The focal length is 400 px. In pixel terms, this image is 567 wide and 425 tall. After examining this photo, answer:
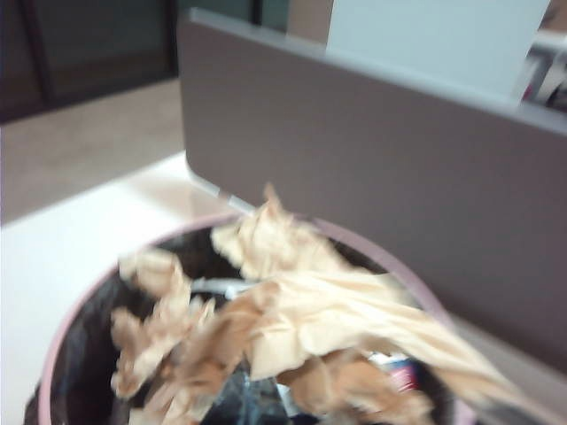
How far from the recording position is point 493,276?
512mm

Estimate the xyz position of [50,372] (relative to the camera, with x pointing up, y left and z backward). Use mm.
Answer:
(-88, 129, -219)

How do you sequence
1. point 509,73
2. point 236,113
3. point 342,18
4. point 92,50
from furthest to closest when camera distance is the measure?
point 92,50 → point 509,73 → point 342,18 → point 236,113

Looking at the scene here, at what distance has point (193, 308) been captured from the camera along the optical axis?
25.8 centimetres

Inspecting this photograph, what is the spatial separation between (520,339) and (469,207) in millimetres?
193

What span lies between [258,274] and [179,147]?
7.625 feet

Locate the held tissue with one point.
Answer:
(302,310)

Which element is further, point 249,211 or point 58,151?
point 58,151

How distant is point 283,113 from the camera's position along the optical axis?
610 mm

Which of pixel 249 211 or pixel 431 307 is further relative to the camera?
pixel 249 211

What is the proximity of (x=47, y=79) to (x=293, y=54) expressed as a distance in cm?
268.7

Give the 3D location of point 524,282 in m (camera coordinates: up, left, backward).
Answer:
(-0.086, -0.285, -0.490)

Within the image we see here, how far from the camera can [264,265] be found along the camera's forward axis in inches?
12.07

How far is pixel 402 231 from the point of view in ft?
1.866

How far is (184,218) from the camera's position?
2.522 feet

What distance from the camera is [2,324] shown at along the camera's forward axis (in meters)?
0.544

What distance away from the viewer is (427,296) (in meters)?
0.292

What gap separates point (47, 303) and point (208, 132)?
38.2 cm
